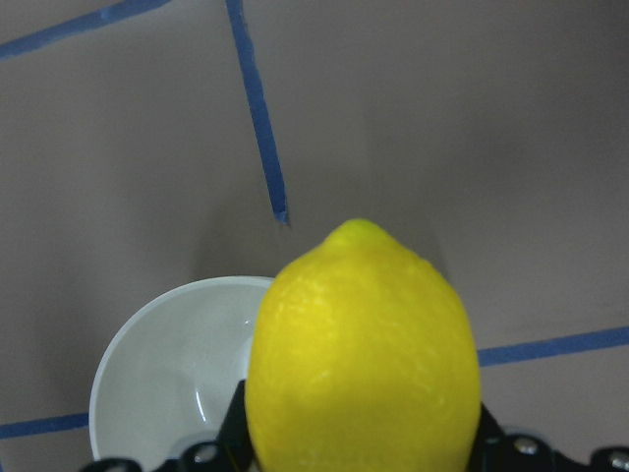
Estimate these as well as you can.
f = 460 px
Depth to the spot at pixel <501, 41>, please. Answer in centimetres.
It's 22.6 cm away.

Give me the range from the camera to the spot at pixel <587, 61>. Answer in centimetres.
That's 22.1 cm.

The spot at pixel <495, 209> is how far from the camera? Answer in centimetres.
Looks like 23.6 cm.

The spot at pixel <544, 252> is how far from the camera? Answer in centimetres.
Depth: 23.5 cm.

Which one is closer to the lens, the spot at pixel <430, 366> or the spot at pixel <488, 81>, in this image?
Going with the spot at pixel <430, 366>.

